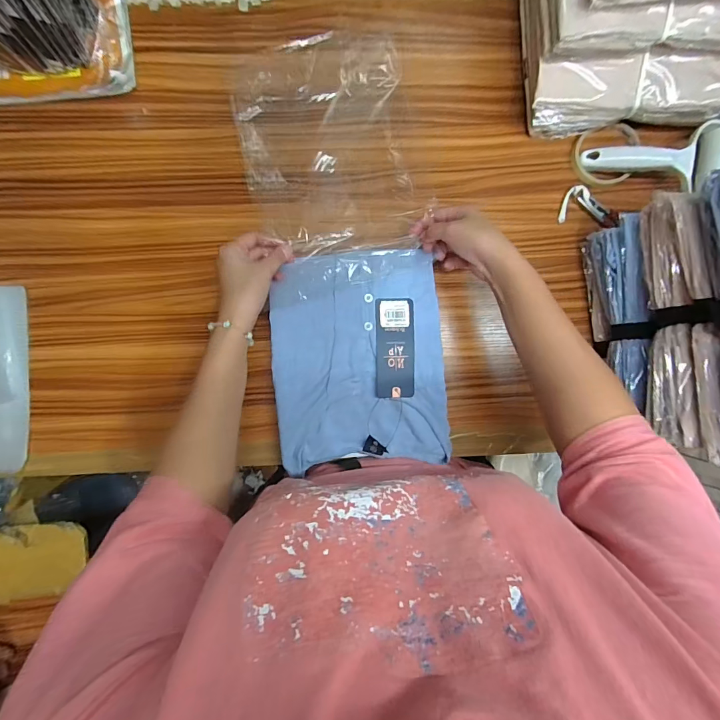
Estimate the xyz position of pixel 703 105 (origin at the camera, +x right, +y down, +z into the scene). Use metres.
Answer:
(0.403, -0.299, 0.461)

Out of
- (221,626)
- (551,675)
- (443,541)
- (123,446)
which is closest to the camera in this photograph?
(551,675)

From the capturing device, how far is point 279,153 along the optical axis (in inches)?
19.35

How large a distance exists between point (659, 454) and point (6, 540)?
0.726 meters

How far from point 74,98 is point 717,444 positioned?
81.6 centimetres

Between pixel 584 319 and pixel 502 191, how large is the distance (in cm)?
20.5

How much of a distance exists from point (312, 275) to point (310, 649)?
37.8cm

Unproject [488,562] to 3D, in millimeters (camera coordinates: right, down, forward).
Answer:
(75, 117, 228)

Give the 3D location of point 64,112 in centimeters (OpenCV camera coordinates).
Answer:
(-37.8, -31.7, 50.3)

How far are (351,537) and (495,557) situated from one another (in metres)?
0.086

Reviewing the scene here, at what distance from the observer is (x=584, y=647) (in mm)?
182

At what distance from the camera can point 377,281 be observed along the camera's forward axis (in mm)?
475

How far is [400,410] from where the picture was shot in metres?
0.477

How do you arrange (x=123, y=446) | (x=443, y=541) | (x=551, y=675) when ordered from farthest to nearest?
(x=123, y=446)
(x=443, y=541)
(x=551, y=675)

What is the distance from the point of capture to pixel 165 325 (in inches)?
20.92

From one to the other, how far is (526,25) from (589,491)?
56.3cm

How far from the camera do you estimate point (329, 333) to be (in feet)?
1.573

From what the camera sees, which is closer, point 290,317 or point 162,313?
point 290,317

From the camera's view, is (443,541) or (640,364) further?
(640,364)

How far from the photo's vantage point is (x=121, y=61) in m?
0.496

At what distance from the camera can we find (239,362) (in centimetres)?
40.7

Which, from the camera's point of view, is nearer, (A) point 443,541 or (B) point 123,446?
(A) point 443,541

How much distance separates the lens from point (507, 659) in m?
0.181
